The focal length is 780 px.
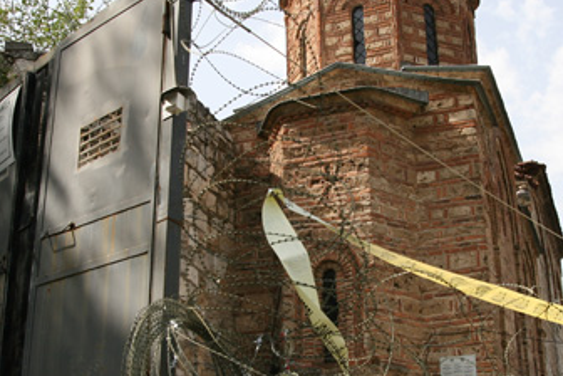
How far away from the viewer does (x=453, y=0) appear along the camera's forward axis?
1338 centimetres

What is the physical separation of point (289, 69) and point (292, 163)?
183 inches

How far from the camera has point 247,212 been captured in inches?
370

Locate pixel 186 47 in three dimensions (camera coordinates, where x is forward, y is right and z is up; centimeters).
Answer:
(621, -75, 111)

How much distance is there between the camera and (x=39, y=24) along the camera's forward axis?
1426 cm

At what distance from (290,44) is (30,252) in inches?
304

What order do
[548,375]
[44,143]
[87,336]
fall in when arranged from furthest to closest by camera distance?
[548,375] → [44,143] → [87,336]

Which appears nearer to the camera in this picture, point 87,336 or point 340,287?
point 87,336

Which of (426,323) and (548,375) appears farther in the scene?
(548,375)

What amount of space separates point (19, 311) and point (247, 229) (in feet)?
10.5

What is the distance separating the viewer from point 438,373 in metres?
8.45

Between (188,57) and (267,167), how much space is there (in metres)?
3.69

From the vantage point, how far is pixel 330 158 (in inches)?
363

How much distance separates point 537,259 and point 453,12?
15.2 feet

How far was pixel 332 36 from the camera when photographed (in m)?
12.9

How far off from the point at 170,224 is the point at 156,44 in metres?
1.62

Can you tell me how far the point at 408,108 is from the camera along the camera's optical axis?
9.60 m

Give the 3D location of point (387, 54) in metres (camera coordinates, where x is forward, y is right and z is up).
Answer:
(12.48, 1.69, 2.12)

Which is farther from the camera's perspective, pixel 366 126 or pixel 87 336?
pixel 366 126

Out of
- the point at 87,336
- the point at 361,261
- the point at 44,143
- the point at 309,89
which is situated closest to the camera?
the point at 87,336

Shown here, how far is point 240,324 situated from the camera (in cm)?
894

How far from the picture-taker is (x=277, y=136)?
9.75m

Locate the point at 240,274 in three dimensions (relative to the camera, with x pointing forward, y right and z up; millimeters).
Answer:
(8694, -461, -968)
